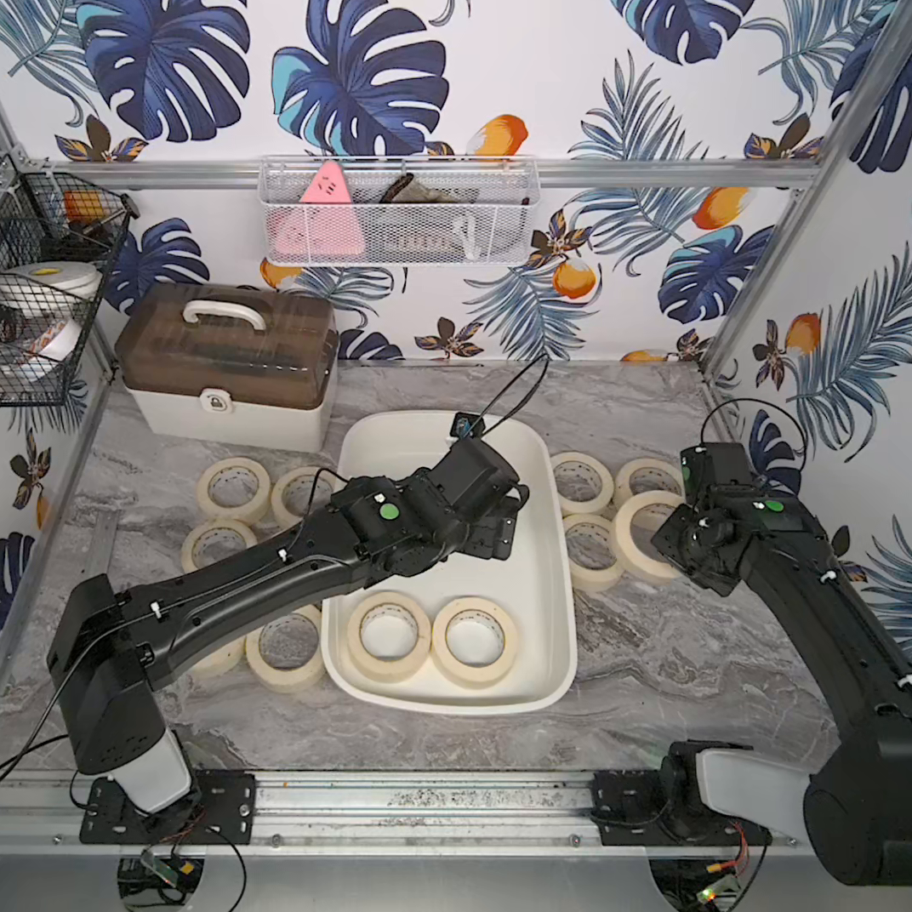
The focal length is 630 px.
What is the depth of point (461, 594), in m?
0.934
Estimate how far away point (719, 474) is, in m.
0.661
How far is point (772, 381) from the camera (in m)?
1.092
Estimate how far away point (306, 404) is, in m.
0.995
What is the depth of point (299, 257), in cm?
92.9
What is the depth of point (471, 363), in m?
1.257
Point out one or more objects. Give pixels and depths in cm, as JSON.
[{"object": "brown lidded storage case", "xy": [256, 369], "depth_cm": 100.9}]
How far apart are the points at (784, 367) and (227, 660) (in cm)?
99.3
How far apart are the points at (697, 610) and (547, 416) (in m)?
0.404
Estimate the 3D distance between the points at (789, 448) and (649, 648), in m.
0.435
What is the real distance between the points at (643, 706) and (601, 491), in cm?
31.9
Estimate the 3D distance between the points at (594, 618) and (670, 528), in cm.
21.3
